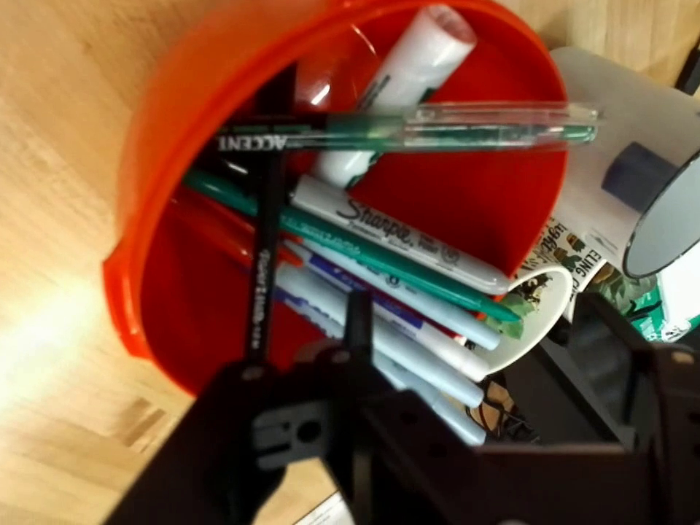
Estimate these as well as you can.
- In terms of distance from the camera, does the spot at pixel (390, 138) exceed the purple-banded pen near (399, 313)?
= no
